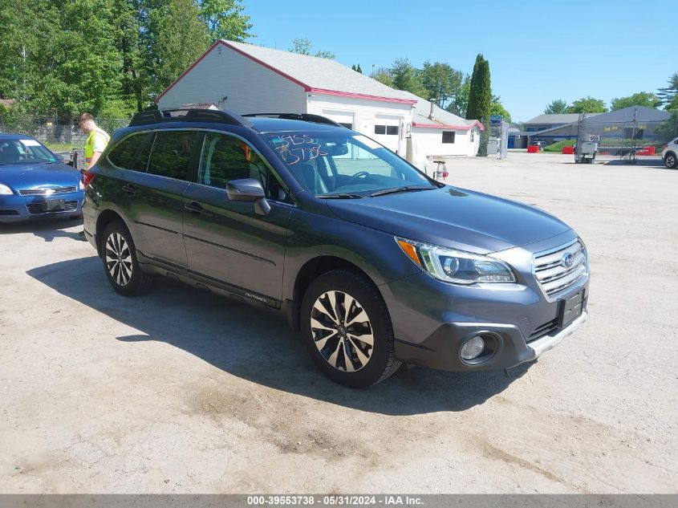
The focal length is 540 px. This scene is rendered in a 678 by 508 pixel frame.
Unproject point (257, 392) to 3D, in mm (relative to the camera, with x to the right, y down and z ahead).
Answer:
(-540, 920, 3621)

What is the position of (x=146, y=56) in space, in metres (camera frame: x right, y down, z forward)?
(-17.78, -18.22, 50.12)

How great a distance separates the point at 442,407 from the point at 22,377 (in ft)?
9.52

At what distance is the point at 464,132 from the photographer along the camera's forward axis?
175 feet

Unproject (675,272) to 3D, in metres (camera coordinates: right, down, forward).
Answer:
(4.18, 0.23, 6.73)

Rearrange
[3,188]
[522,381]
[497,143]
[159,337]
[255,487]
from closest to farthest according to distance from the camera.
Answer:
[255,487], [522,381], [159,337], [3,188], [497,143]

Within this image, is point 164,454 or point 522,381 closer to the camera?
point 164,454

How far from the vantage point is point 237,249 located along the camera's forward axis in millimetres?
4121

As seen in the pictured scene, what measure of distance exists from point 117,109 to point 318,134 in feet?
144

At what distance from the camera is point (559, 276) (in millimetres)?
3463

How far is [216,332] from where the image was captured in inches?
183

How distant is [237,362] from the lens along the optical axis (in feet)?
13.4

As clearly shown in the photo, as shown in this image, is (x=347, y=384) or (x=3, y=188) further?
(x=3, y=188)

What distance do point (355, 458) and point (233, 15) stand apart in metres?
60.0

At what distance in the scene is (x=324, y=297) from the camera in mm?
3555

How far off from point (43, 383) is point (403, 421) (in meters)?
2.46

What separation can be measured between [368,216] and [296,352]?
138 centimetres

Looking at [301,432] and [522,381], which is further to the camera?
[522,381]

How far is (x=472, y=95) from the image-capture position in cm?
6275

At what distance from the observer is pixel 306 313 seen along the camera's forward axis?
12.1ft

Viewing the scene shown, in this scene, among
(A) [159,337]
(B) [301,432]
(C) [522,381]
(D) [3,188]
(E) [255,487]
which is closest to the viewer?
(E) [255,487]

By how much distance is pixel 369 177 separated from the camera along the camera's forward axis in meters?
4.39

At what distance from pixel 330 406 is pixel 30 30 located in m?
46.0
